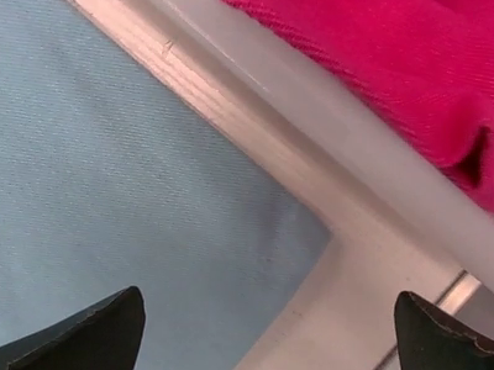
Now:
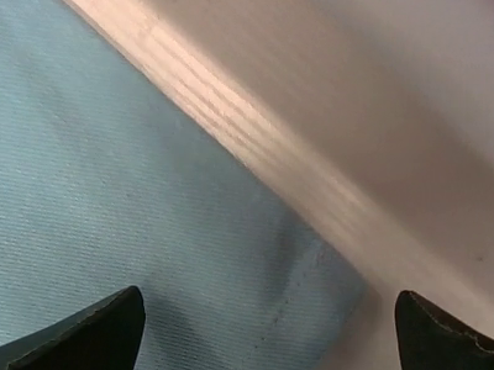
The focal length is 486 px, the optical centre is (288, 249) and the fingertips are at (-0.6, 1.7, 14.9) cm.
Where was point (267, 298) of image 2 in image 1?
[259, 244]
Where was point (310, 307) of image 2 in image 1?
[292, 251]
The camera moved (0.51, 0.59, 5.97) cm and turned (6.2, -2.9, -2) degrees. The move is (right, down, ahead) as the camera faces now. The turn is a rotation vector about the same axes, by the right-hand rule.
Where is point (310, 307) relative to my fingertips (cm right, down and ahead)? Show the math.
In image 1: (292, 251)
Lens distortion: small
With the camera's turn undone = (292, 251) rotated by (-6.2, 2.9, 2) degrees = (316, 304)
Shift in x = 316 − 310 = 6 px, too small to triangulate
Estimated depth ≈ 15.8 cm
Right of the camera = (x − centre x) × depth ÷ focal length = (310 − 288) × 15.8 ÷ 486 = 0.7 cm
Down from the camera = (y − centre y) × depth ÷ focal length = (307 − 249) × 15.8 ÷ 486 = 1.9 cm
From the fingertips = (right, down, depth) − fingertips = (0.7, 1.9, 15.8) − (-0.6, 1.7, 14.9) = (1.3, 0.2, 0.9) cm
Between the fingers? yes
